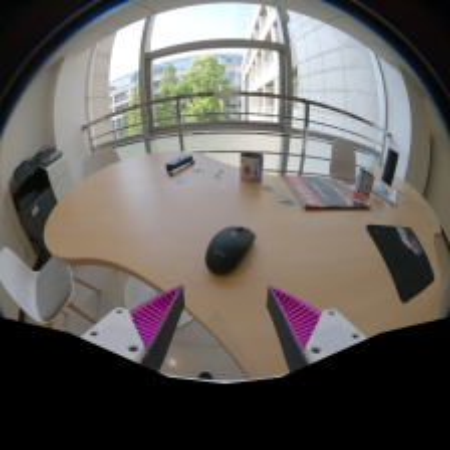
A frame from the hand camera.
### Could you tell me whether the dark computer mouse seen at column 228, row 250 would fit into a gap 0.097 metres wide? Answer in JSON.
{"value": true}

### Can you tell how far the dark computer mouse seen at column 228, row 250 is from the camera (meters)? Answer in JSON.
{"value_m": 0.271}

